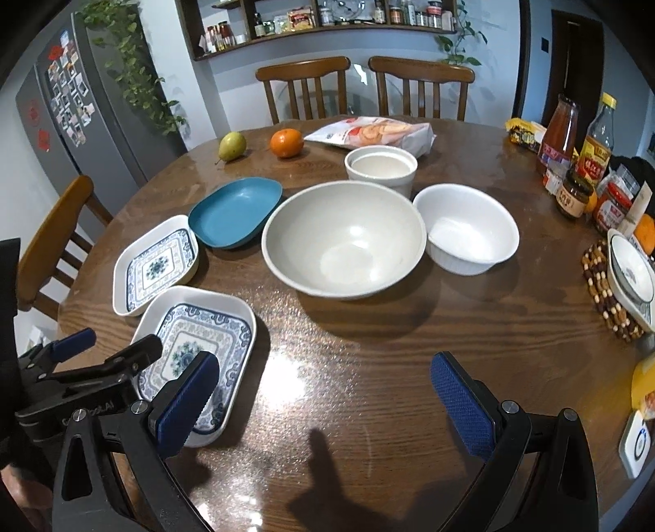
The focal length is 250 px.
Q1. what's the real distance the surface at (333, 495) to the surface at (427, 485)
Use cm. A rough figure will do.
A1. approx 7 cm

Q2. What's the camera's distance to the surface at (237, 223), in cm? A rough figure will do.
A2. Its depth is about 32 cm.

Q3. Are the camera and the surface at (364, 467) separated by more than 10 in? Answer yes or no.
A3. No

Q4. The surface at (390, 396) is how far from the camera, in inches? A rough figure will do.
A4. Looks like 7 in.

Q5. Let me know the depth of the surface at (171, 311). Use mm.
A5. It's 251 mm away.

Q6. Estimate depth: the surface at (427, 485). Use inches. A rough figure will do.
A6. Somewhere near 5 in.

